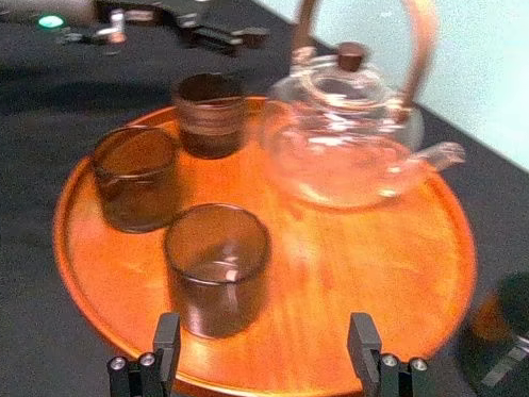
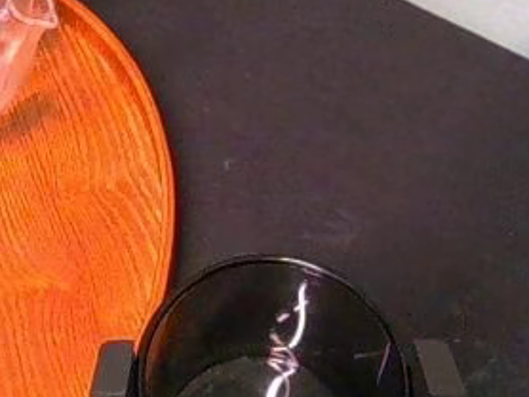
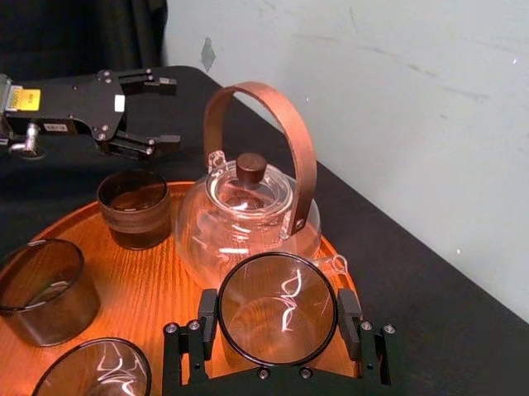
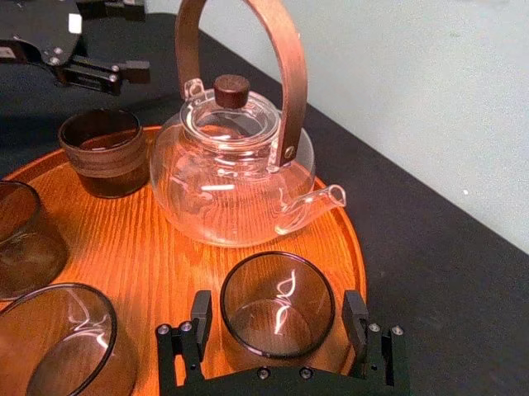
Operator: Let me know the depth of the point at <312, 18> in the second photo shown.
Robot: 355 mm
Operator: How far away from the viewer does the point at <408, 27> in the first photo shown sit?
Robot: 533 mm
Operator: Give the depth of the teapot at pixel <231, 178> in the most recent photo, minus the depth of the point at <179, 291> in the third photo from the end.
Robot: 50 mm
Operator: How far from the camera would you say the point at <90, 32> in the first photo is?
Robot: 401 mm
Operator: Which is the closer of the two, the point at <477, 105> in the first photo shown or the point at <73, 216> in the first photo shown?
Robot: The point at <73, 216> in the first photo shown
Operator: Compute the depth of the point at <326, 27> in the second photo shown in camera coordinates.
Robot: 350 mm
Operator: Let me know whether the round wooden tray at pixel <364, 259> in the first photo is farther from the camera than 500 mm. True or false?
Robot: False
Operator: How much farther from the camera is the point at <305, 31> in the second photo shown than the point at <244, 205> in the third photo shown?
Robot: 70 mm
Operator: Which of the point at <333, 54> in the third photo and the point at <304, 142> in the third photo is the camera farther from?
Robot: The point at <333, 54> in the third photo
